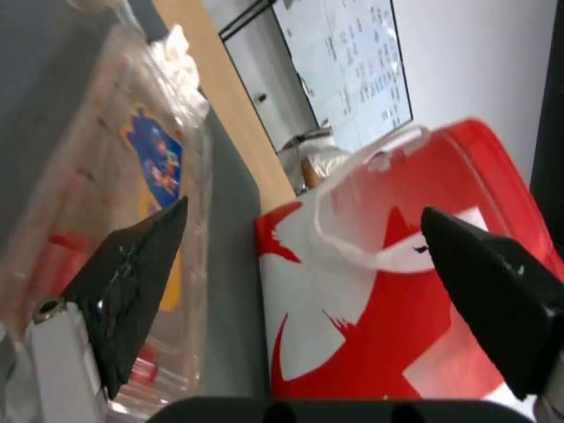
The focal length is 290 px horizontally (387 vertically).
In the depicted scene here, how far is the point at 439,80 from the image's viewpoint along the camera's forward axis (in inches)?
104.60

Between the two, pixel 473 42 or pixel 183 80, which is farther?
pixel 473 42

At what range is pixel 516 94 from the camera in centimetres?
276.3

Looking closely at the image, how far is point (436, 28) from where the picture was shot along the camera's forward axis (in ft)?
7.968

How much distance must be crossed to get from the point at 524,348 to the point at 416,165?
0.681ft

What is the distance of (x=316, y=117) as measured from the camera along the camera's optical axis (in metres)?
2.952

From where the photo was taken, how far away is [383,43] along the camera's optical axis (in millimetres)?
2536

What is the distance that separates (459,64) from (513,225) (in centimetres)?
297.3

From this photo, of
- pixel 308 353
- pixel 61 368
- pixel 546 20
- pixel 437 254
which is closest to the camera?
pixel 61 368

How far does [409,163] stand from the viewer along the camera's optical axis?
26.9 cm

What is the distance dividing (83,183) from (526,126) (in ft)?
12.802

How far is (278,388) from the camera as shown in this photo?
29.6 cm

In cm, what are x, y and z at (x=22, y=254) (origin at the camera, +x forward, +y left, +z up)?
(13.5, 12.3, -1.6)

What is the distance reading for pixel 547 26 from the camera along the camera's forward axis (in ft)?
8.046

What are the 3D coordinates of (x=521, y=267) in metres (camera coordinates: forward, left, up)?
(0.078, -0.067, -0.012)

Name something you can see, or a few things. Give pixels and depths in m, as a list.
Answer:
- takeout bag (382, 293): 0.254 m
- tray (118, 177): 0.204 m

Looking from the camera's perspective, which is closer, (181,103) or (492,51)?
(181,103)

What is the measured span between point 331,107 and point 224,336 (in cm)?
286.0
